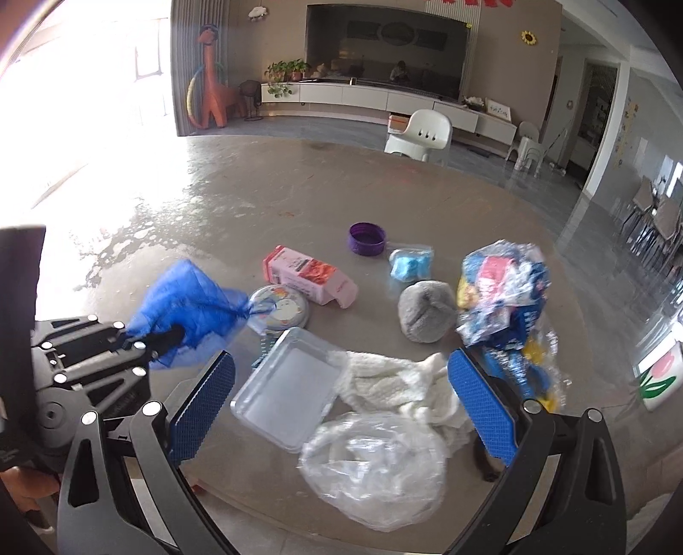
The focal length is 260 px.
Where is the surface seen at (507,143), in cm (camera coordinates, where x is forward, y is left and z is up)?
(201.4, -170.7, 140.8)

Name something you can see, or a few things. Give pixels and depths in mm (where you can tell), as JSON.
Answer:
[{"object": "white knitted cloth", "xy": [397, 384], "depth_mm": 173}, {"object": "purple ring-shaped lid", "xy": [367, 239]}, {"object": "pink carton", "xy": [310, 276], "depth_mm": 235}, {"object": "blue mesh bag", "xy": [188, 312]}, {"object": "round decorated tin", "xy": [282, 305], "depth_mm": 222}, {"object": "white chair", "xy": [421, 137], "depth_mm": 1321}]

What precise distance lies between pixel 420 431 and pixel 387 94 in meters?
2.645

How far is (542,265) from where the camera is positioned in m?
0.170

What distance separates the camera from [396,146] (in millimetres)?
1250

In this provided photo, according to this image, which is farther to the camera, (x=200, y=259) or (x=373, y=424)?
(x=200, y=259)

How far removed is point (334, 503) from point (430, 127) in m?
1.613

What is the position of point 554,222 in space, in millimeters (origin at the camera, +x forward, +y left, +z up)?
(1360, -1503, 410)

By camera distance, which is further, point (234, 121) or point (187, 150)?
point (234, 121)

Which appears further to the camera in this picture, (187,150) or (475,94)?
(475,94)

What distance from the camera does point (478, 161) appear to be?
1.975 meters

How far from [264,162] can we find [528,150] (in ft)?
8.935

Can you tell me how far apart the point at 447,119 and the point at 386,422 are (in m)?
1.539

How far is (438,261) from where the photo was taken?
12.18 inches

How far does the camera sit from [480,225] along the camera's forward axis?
15.08 inches

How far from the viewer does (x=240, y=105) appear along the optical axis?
2344 mm

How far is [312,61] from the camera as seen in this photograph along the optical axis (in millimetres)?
1934

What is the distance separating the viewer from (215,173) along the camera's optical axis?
0.445m
